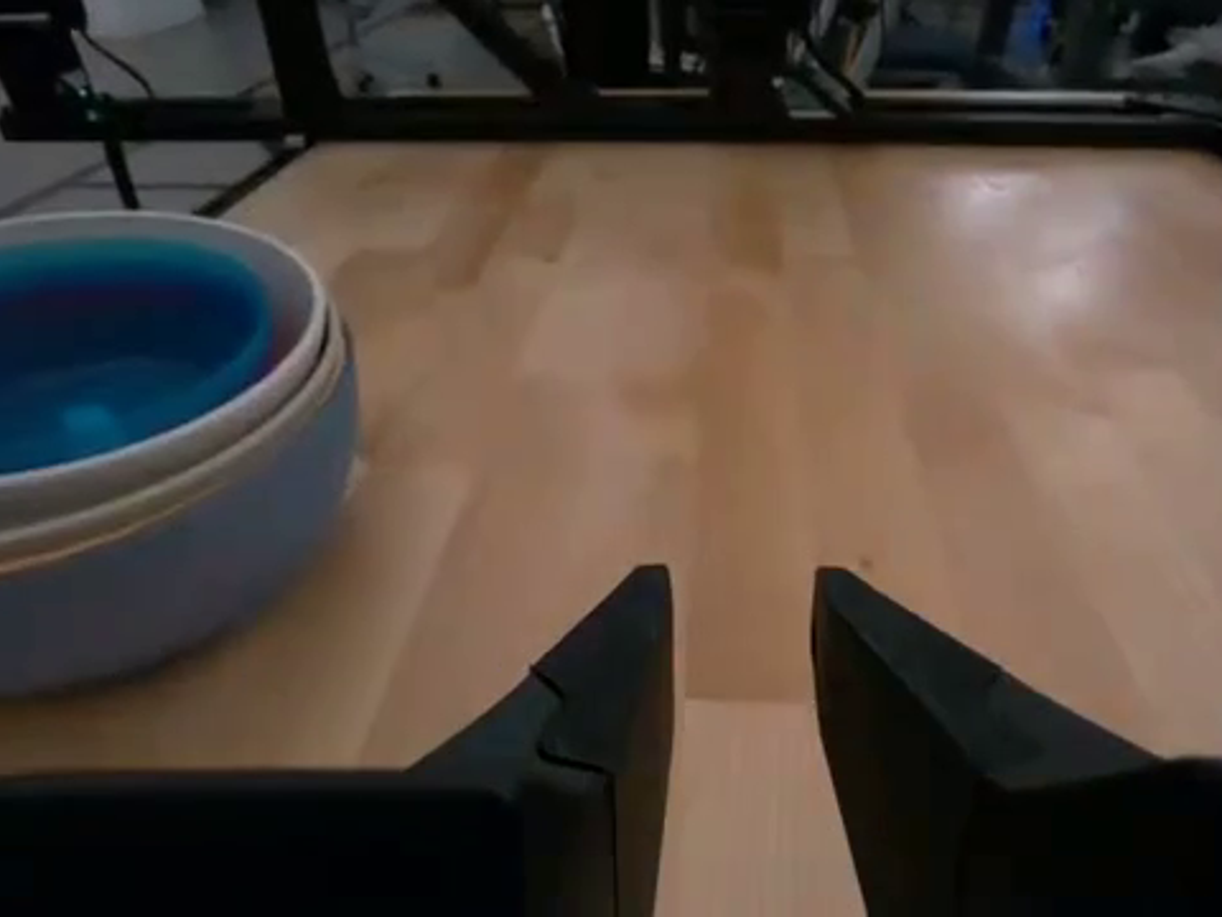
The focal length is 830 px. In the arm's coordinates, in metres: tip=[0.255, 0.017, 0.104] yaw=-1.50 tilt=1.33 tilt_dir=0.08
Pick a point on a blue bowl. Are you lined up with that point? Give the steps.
Blue bowl: at (49, 345)
Going straight down, the gripper lands: below the image
Gap right in the image ≈ -0.215 m
Gap up in the image ≈ 0.172 m
Image right, in the arm's axes = (cos(yaw), sin(yaw)) = (cos(-1.50), sin(-1.50)) = (0.071, -0.997)
Image up, in the arm's axes = (-sin(yaw), cos(yaw)) = (0.997, 0.071)
Move = gap right * image right + gap up * image up = -0.215 * (0.071, -0.997) + 0.172 * (0.997, 0.071) = (0.156, 0.227) m
Goal = tip + move = (0.255, 0.017) + (0.156, 0.227) = (0.411, 0.244) m
Distance to move = sqrt(0.156^2 + 0.227^2) = 0.275 m
Lined up (within 0.02 m)? 0.275 >= 0.02, so no
